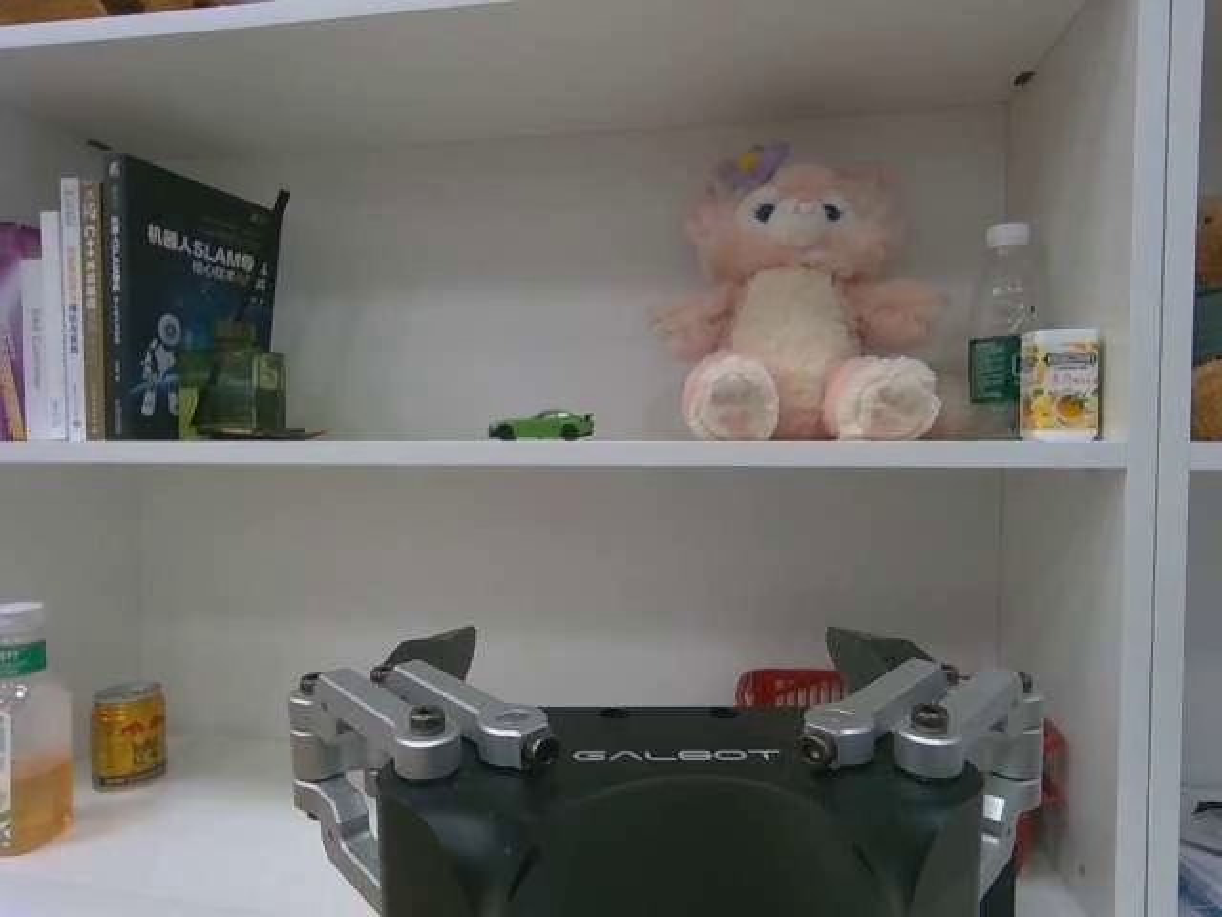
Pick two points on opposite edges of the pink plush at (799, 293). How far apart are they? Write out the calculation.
Real size ≈ 18.8 cm
Edges: (707, 293), (934, 293)
Size in pixels = 934 - 707 = 227 px
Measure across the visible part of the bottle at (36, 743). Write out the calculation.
Real size ≈ 20.4 cm
Edges: (36, 604), (36, 847)
Size in pixels = 847 - 604 = 243 px
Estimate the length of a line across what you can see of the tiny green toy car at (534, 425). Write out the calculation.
Real size ≈ 7.8 cm
Edges: (491, 425), (592, 425)
Size in pixels = 592 - 491 = 101 px
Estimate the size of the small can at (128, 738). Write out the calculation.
Real size ≈ 9.7 cm
Edges: (128, 684), (128, 786)
Size in pixels = 786 - 684 = 102 px
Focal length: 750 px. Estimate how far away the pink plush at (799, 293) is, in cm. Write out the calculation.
Distance = focal length · real size / size in pixels = 750 · 18.8 / 227 = 62.1 cm
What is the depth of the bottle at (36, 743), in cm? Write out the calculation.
Distance = focal length · real size / size in pixels = 750 · 20.4 / 243 = 63.0 cm
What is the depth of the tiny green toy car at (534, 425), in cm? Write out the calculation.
Distance = focal length · real size / size in pixels = 750 · 7.8 / 101 = 57.9 cm
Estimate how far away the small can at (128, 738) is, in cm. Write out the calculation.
Distance = focal length · real size / size in pixels = 750 · 9.7 / 102 = 71.3 cm
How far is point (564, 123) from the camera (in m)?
0.755
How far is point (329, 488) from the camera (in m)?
0.846
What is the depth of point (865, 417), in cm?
54.4
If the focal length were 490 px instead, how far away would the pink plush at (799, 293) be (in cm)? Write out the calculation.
Distance = focal length · real size / size in pixels = 490 · 18.8 / 227 = 40.6 cm
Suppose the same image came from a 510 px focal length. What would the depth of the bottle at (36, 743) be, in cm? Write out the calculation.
Distance = focal length · real size / size in pixels = 510 · 20.4 / 243 = 42.8 cm
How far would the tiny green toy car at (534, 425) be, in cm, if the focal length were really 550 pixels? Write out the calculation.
Distance = focal length · real size / size in pixels = 550 · 7.8 / 101 = 42.5 cm
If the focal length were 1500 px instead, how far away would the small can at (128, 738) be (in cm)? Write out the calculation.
Distance = focal length · real size / size in pixels = 1500 · 9.7 / 102 = 142.6 cm
